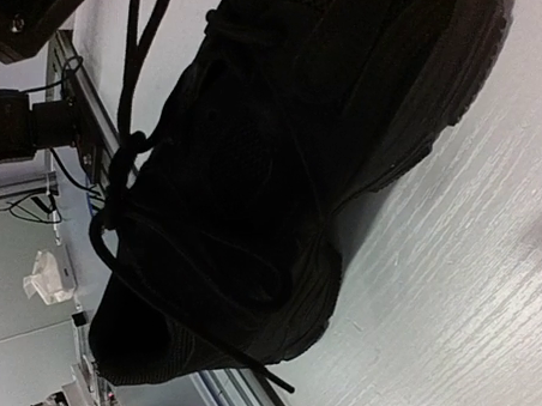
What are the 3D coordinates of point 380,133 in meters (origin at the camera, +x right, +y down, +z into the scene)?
(0.034, -0.022, 0.126)

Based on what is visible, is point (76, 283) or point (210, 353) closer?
point (210, 353)

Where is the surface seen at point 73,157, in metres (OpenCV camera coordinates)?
(-0.303, -0.074, 0.588)

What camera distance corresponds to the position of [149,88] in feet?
1.16

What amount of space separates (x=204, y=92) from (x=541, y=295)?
5.34 inches

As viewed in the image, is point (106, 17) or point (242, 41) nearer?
point (242, 41)

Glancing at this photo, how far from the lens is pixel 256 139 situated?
120 mm

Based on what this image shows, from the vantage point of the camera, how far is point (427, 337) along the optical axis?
6.57 inches

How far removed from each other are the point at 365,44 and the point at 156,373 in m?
0.16

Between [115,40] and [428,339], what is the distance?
0.42m

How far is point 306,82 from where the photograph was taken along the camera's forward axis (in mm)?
110

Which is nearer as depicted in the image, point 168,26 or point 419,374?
point 419,374

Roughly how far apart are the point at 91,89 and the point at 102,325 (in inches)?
15.87

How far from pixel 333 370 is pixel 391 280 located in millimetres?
76

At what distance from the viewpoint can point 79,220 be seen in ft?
2.08

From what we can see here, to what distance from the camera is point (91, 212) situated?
545 millimetres

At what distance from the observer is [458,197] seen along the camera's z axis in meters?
0.15

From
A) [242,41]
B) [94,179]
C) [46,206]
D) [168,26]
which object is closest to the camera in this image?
[242,41]

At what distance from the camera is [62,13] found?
0.423ft

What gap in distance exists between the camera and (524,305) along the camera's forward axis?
12.9cm

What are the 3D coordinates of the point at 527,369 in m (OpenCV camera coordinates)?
(0.099, 0.063, 0.129)

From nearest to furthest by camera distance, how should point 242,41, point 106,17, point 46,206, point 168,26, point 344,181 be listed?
point 242,41 → point 344,181 → point 168,26 → point 106,17 → point 46,206

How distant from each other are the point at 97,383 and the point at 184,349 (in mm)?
758
